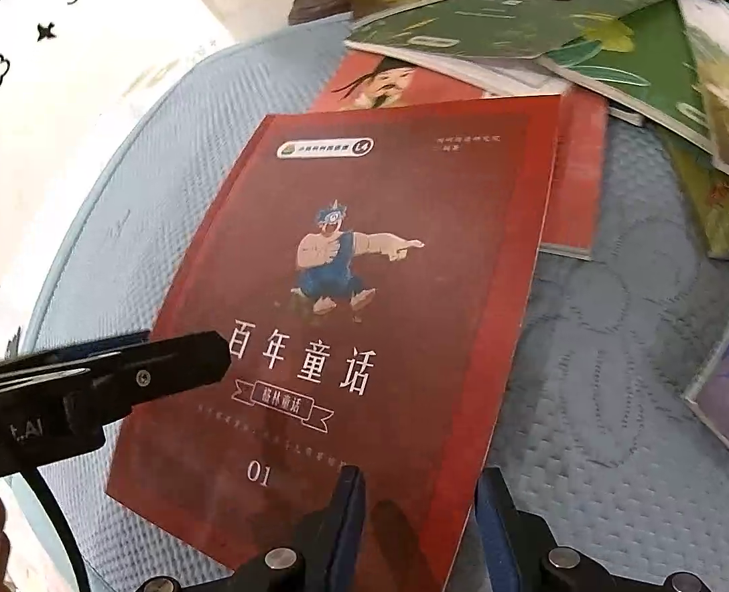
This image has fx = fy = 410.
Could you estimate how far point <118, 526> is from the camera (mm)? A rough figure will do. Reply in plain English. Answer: Close to 159 mm.
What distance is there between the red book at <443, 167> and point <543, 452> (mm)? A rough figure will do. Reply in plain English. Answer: About 111 mm, straight-line.
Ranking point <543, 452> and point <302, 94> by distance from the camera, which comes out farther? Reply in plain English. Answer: It would be point <302, 94>.
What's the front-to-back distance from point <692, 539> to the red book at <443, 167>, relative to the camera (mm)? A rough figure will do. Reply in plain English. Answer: Roughly 74 mm farther from the camera.
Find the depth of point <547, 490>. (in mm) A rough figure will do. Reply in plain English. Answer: I'd estimate 109 mm.
